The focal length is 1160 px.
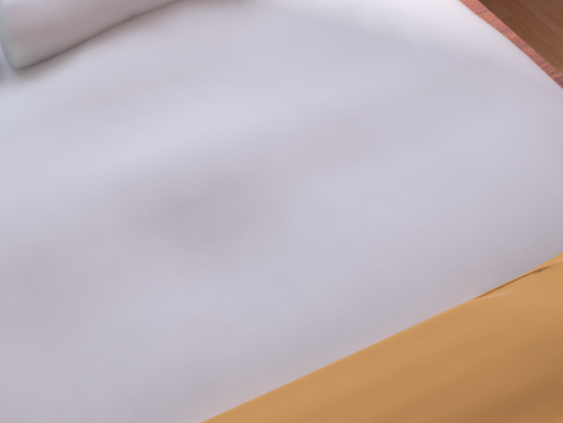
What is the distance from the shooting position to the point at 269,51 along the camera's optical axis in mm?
1603

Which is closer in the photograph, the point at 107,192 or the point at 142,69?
the point at 107,192

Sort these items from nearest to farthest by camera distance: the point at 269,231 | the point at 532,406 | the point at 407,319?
1. the point at 532,406
2. the point at 407,319
3. the point at 269,231

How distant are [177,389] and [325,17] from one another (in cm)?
65

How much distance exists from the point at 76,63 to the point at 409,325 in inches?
23.8

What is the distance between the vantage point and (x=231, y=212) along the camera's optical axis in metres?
1.38

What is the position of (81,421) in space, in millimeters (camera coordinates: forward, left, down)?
(1188, 204, 212)

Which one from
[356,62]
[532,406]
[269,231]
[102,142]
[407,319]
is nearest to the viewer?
[532,406]

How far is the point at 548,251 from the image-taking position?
1.35 meters

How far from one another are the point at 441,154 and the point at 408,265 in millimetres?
204

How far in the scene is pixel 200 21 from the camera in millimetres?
1633

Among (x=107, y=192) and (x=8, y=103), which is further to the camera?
(x=8, y=103)

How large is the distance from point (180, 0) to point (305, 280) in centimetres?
54

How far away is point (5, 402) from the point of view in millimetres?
1205

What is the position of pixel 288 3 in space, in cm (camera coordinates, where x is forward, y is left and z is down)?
(166, -1, -30)

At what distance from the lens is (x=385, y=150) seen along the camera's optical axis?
1478mm

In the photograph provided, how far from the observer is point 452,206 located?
1.40m

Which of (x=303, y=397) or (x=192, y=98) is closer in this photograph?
(x=303, y=397)

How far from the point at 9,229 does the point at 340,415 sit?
17.9 inches

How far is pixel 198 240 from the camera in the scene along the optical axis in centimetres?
137

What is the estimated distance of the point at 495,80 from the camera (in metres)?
1.54

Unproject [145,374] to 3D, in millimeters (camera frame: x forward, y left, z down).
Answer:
(1209, 141, 167)

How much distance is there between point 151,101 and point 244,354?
0.43 meters
